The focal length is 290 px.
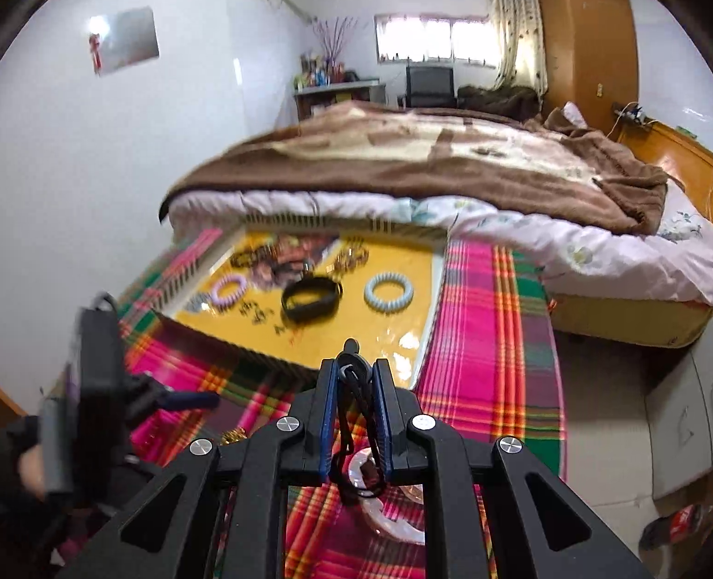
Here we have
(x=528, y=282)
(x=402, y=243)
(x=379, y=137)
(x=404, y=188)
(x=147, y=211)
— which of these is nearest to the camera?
(x=528, y=282)

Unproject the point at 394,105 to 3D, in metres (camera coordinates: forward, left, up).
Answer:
(2.175, -0.353, 1.673)

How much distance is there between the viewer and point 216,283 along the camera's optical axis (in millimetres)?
344

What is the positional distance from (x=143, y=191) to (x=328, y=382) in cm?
160.1

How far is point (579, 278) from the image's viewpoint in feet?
1.485

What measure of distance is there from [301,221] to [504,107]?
2134 mm

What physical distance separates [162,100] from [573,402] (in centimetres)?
223.2

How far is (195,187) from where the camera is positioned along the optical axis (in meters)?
0.721

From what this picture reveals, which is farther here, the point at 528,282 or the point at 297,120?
the point at 297,120

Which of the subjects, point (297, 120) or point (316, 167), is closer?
point (316, 167)

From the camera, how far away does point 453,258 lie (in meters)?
0.352

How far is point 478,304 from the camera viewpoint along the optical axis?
0.291m

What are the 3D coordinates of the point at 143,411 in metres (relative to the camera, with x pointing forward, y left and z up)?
(0.160, 0.165, -0.094)

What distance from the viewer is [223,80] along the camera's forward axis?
1.363 m

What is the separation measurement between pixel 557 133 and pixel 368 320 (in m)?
1.777

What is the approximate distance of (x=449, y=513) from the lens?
4.3 centimetres

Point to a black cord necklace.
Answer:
(354, 431)

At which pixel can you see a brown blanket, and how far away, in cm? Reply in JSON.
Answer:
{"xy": [447, 158], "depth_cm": 76.4}

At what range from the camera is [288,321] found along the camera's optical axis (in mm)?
294
